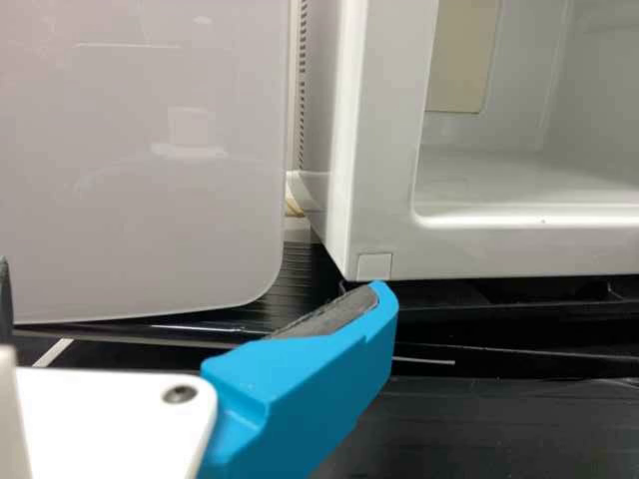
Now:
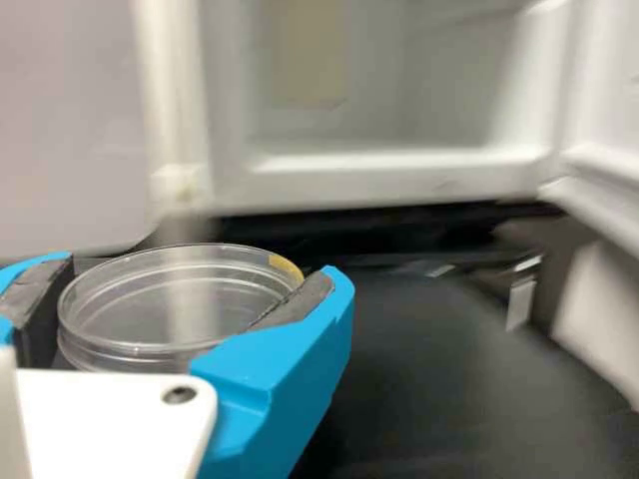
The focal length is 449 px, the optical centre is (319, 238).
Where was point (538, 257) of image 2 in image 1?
out of view
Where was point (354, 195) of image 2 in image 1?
[545, 262]
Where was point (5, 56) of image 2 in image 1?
[131, 77]
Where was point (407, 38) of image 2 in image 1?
[582, 40]
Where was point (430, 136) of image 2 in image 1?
[607, 165]
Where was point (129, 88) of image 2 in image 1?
[273, 118]
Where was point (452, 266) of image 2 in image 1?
out of view
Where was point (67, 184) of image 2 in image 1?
[192, 230]
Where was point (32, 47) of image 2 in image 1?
[164, 67]
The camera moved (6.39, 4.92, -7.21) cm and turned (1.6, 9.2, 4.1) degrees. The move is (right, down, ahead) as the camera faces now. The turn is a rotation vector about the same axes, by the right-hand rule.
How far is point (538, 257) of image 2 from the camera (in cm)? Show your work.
Same point in image 1: out of view, so can't triangulate
Depth by eye ≈ 40.5 cm
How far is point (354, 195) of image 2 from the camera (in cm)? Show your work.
Same point in image 1: (545, 262)
Lens distortion: small
With the camera's turn undone = (545, 262) rotated by (-1.6, -9.2, -4.1) degrees = (462, 260)
Parallax in x = 462 − 354 = 108 px
Pixels from centre = 462 − 319 = 143 px
Depth = (focal length × move right − pixels from centre × move ahead) ÷ parallax = (449 × 6.39 − 143 × (-7.21)) ÷ 108 = (2869.11 − (-1031.03)) ÷ 108 = 3900.14 ÷ 108 = 36.1 cm
